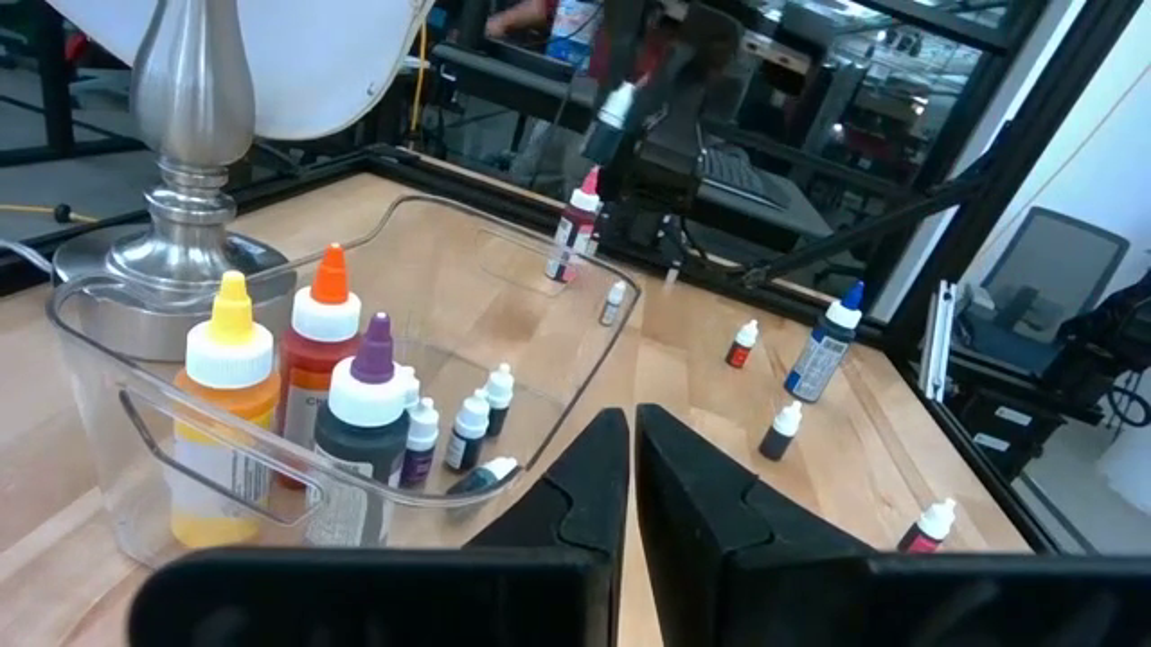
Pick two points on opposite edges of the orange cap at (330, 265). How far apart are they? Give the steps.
Actual size ≈ 2.5 cm
Edges: (330, 245), (330, 302)
Apparent size = 302 - 245 = 57 px
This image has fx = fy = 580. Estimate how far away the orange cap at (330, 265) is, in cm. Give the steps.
Distance = focal length × actual size / apparent size = 580 × 2.5 / 57 = 25.4 cm
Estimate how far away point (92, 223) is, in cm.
39.6
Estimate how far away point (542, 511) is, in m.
0.065
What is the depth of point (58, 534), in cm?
23.4
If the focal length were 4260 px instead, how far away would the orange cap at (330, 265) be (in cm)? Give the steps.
Distance = focal length × actual size / apparent size = 4260 × 2.5 / 57 = 186.8 cm
